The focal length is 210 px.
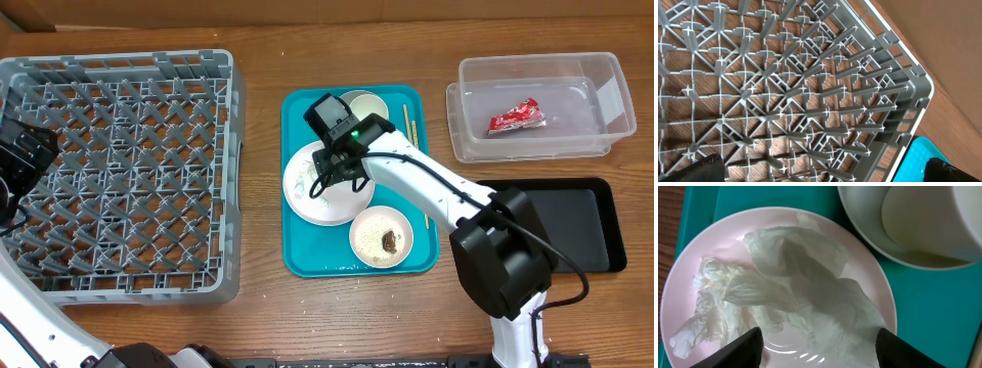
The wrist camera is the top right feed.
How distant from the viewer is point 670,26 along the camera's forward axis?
12.95 inches

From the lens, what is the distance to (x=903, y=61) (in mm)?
463

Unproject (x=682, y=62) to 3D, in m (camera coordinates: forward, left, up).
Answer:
(0.329, 0.215, 0.044)

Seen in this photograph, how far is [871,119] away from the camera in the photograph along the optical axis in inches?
18.31

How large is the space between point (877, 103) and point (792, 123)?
8.24 inches

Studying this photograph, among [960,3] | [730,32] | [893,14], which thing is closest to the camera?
[730,32]

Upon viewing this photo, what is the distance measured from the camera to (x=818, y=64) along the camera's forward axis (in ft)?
1.28

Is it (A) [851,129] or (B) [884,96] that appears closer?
(A) [851,129]

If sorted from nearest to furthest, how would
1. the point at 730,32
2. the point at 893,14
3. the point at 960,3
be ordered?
the point at 730,32, the point at 960,3, the point at 893,14

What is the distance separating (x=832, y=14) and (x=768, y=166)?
0.33m

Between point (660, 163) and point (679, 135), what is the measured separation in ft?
0.14

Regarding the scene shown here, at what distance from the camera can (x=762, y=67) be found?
1.239 feet

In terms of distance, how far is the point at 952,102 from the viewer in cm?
63.1

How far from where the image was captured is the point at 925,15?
502 millimetres

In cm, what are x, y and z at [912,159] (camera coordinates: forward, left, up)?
(51.8, -23.3, -17.3)

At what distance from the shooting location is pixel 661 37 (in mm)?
319

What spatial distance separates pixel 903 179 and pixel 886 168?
0.16 meters

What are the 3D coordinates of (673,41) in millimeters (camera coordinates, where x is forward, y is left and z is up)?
(328, 227, 77)

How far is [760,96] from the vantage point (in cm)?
36.8

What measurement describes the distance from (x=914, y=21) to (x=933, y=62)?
13.8 cm

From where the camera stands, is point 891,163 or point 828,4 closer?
point 891,163

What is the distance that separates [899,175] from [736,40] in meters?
0.46

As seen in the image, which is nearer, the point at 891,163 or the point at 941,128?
the point at 891,163
